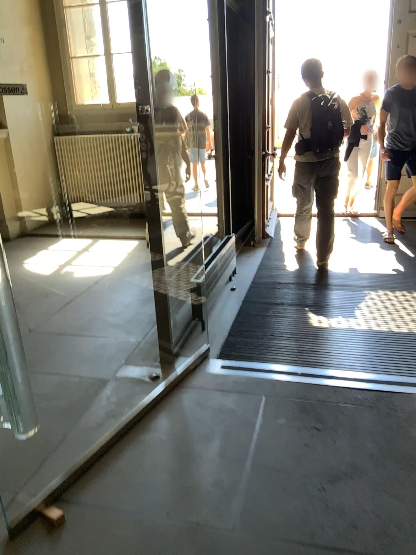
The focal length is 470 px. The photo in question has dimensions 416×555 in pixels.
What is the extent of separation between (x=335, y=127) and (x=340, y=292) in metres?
1.39

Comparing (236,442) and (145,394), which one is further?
(145,394)

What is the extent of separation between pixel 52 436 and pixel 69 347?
93cm

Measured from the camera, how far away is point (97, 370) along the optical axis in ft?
9.09

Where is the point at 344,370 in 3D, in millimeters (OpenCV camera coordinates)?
(779, 562, 2637)

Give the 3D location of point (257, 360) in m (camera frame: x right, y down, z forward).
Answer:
(0.31, 0.53, 2.81)

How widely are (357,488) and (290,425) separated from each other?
0.44 metres

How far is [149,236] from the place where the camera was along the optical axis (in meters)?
2.54

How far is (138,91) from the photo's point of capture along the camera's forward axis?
7.66ft

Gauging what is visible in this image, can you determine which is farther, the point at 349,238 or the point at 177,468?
the point at 349,238

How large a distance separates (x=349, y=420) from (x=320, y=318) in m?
1.15

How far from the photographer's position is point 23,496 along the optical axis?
1809 millimetres

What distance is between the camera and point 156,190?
2.45 m

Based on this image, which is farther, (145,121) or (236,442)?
(145,121)

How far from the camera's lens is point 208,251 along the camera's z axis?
3.48 metres

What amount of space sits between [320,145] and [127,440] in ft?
9.61

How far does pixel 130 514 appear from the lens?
1.74 m

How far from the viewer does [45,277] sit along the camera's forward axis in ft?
14.0

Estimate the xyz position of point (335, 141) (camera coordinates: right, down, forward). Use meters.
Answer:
(1.09, -1.10, 3.94)

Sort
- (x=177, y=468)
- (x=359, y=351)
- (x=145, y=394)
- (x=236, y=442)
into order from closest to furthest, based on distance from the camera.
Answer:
1. (x=177, y=468)
2. (x=236, y=442)
3. (x=145, y=394)
4. (x=359, y=351)

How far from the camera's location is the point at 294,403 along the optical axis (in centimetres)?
236

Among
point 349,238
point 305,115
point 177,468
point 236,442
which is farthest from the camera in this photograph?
point 349,238

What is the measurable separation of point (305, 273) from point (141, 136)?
7.41 feet
